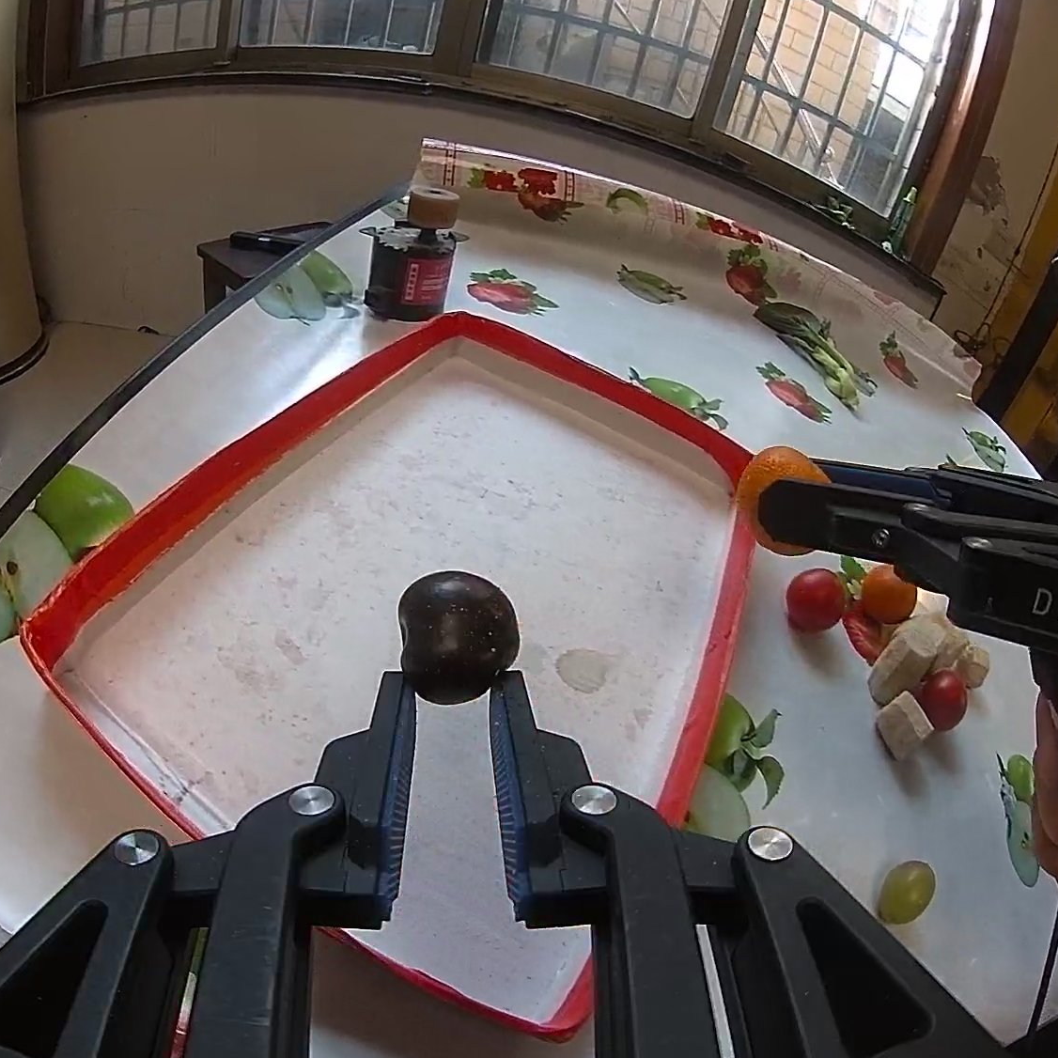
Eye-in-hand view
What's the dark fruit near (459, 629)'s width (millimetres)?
~24 mm
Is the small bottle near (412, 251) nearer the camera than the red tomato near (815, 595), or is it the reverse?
The red tomato
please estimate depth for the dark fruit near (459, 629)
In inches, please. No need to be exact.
~4 in
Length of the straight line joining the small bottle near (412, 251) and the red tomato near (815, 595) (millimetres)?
~315 mm
